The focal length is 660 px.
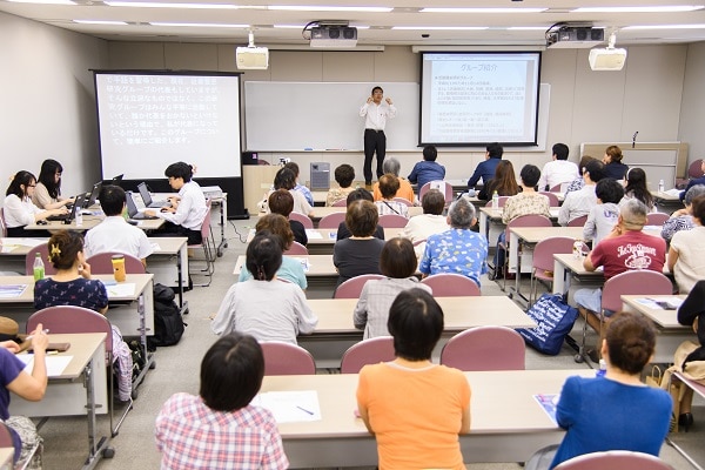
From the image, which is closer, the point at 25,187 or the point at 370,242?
the point at 370,242

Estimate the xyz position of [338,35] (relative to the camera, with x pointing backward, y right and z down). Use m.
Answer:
(-8.57, -0.18, -2.60)

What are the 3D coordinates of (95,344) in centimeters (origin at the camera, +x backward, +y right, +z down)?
(-340, -133, 57)

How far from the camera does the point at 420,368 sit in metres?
2.29

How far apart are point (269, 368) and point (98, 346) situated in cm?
102

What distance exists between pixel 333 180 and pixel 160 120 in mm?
3298

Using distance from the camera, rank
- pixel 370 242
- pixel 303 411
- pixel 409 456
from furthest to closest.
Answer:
pixel 370 242 → pixel 303 411 → pixel 409 456

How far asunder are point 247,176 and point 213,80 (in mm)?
1661

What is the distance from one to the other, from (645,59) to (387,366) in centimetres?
1192

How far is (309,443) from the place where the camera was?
2.62 metres

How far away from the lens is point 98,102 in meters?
9.88

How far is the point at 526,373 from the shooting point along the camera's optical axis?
9.89ft

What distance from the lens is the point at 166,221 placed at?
7191mm

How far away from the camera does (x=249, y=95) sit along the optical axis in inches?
462

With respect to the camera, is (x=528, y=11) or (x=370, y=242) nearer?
(x=370, y=242)

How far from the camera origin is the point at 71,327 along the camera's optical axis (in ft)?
12.0

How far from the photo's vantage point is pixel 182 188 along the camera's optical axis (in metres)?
7.16

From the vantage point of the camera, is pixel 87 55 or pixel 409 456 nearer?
pixel 409 456

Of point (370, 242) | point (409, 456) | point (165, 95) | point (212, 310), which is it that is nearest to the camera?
point (409, 456)

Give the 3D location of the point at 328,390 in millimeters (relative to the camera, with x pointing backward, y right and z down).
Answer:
(-2820, -104, 669)

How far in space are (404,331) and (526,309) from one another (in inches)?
170

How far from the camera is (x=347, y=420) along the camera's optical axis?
8.45 feet

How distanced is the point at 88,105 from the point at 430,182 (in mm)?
5656
